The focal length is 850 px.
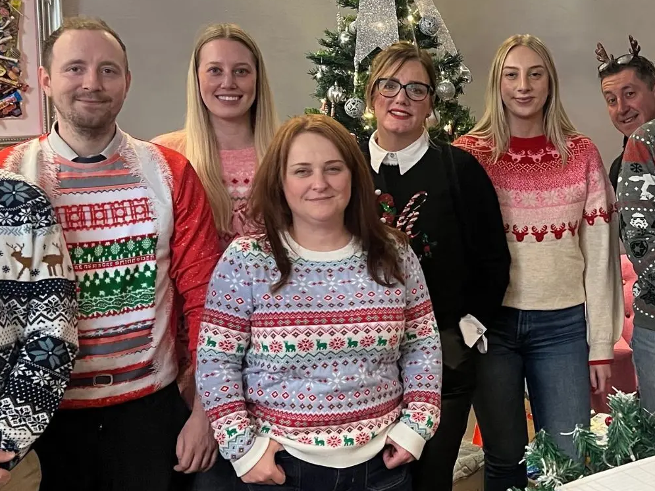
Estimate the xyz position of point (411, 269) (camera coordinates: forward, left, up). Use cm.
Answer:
(190, -19, -5)

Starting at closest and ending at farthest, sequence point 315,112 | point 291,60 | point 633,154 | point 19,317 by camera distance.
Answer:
point 19,317 < point 633,154 < point 315,112 < point 291,60

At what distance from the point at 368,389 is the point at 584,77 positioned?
3.11 meters

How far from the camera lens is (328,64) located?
3.10 meters

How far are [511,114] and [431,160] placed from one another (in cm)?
34

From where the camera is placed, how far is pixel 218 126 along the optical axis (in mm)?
2272

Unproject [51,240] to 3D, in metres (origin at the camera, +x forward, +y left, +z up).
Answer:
(1.70, 0.53, 0.01)

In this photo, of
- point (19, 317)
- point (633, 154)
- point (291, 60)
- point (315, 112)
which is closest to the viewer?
point (19, 317)

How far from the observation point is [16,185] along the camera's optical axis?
5.62 feet

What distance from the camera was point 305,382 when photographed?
5.84 ft

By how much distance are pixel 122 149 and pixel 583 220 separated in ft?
4.18

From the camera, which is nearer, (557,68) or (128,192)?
(128,192)

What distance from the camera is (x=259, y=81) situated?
2.28 m

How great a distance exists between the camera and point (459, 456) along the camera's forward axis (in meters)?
2.89

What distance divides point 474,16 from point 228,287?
107 inches

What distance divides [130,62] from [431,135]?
1.29 metres

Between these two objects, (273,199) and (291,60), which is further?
(291,60)

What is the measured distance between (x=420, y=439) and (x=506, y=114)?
1.02 meters

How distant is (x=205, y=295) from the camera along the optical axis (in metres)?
1.91

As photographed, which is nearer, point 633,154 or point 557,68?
point 633,154

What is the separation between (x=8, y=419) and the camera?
1.63 metres

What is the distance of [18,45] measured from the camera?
3.23 meters

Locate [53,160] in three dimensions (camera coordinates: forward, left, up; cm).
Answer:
(188, 58, 18)
